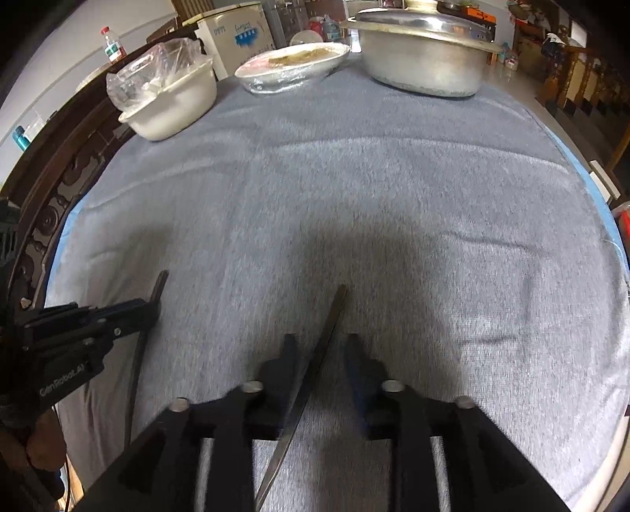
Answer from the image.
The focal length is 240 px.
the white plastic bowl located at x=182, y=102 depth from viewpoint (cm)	23.5
